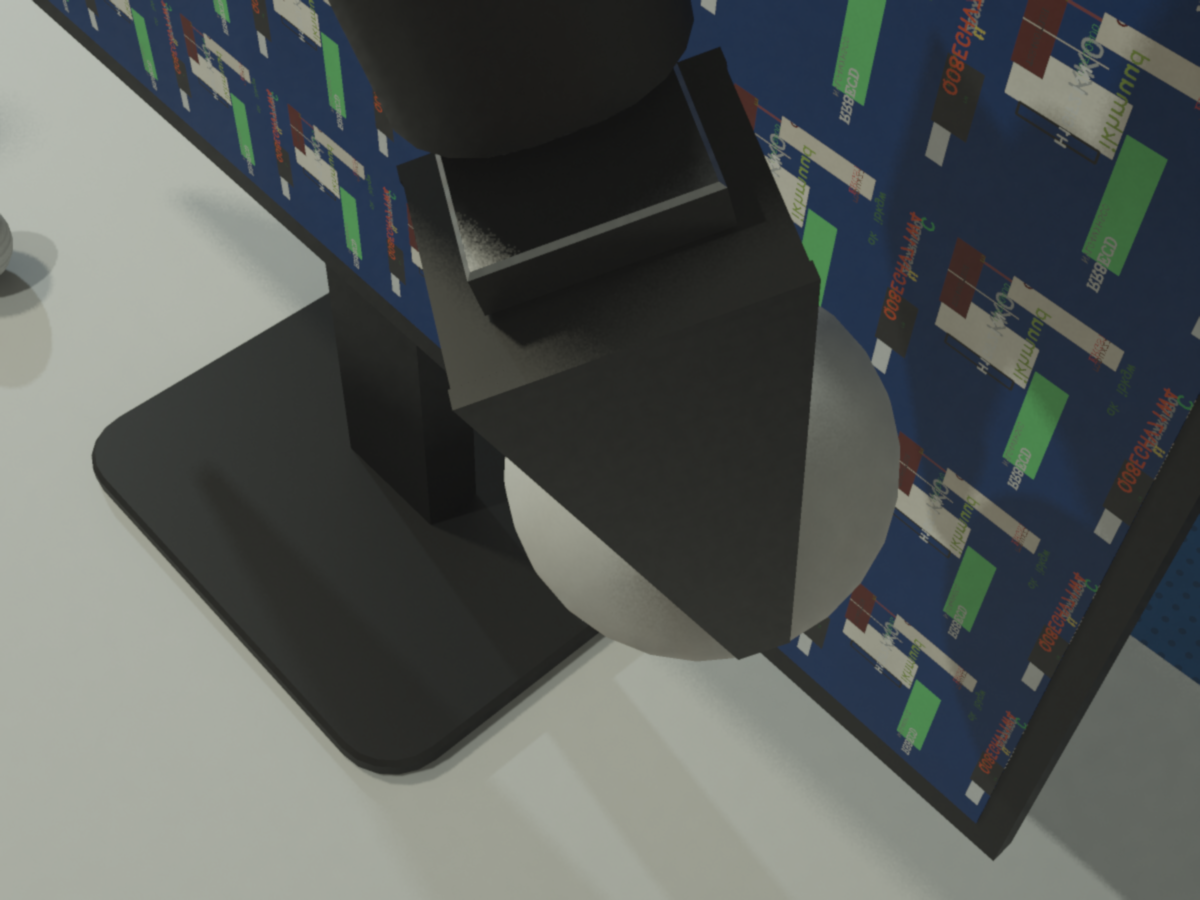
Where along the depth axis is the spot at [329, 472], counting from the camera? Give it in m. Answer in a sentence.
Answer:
In this image, the depth of the spot at [329, 472] is roughly 0.690 m.
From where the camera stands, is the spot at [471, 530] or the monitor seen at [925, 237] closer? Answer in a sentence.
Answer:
Of the spot at [471, 530] and the monitor seen at [925, 237], nearest the camera position is the monitor seen at [925, 237].
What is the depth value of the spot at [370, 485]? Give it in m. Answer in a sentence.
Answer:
Seen from the camera, the spot at [370, 485] lies at a depth of 0.686 m.
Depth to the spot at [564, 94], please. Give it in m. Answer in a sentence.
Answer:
Judging by eye, the spot at [564, 94] is 0.137 m from the camera.
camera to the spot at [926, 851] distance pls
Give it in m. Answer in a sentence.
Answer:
Relative to the camera, the spot at [926, 851] sits at a depth of 0.603 m.
